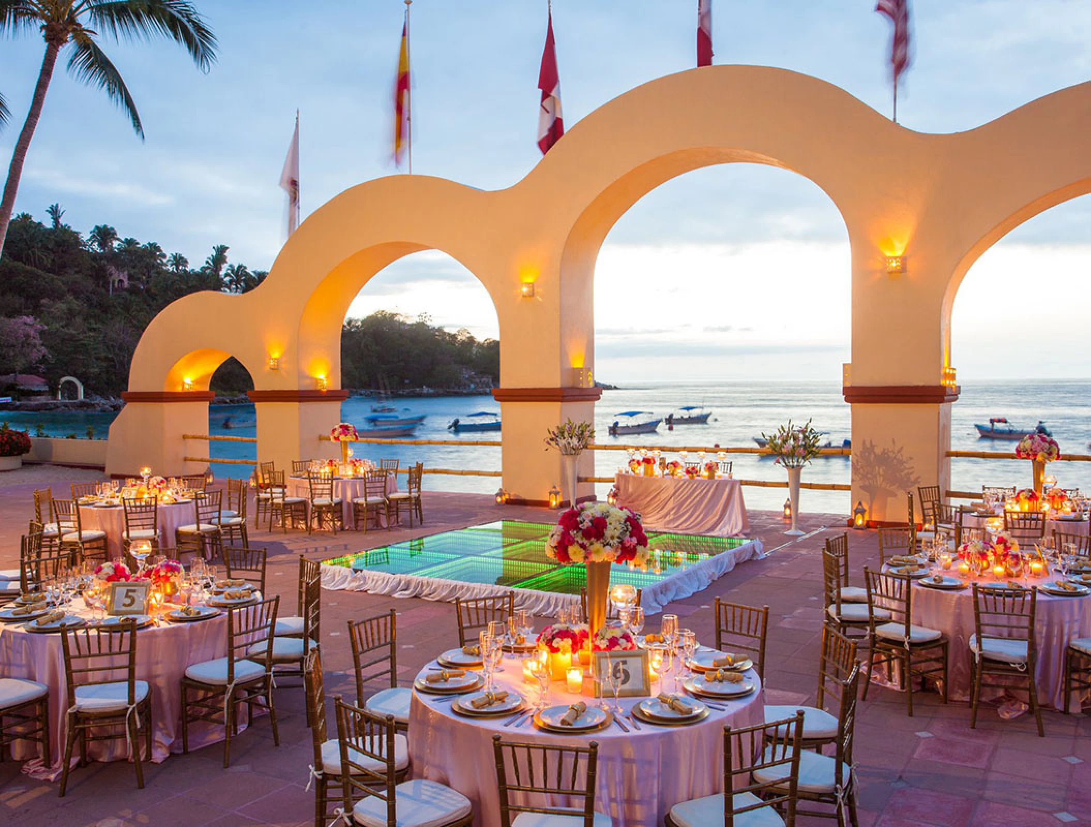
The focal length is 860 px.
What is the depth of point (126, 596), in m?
5.68
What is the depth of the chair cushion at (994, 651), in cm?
566.0
